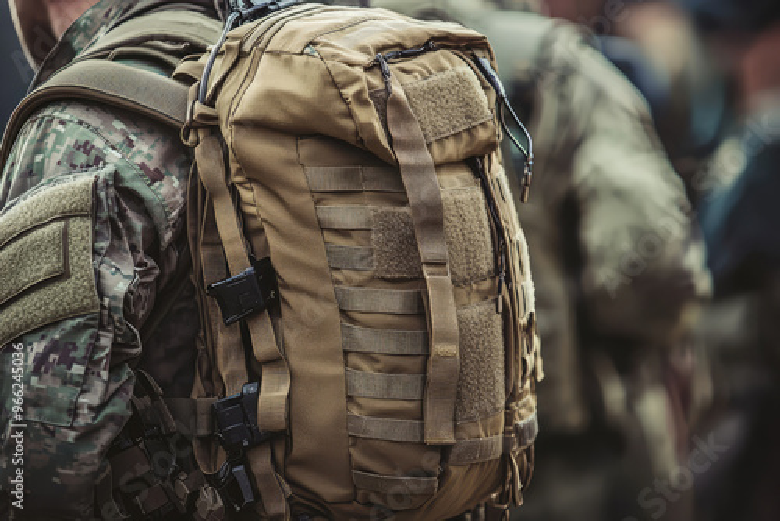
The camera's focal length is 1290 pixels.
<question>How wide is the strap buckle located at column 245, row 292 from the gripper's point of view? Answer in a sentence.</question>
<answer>It measures about 3.6 cm.</answer>
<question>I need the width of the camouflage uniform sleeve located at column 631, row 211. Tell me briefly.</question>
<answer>About 15.7 cm, judging by the image.</answer>
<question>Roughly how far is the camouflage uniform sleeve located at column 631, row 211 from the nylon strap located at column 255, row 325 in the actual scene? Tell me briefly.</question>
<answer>Around 87.6 cm, point to point.</answer>
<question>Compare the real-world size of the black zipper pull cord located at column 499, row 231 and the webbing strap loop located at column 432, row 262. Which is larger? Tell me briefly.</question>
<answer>Probably the webbing strap loop.</answer>
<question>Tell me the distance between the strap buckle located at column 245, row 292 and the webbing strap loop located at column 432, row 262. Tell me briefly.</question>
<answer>Around 16.2 cm, point to point.</answer>
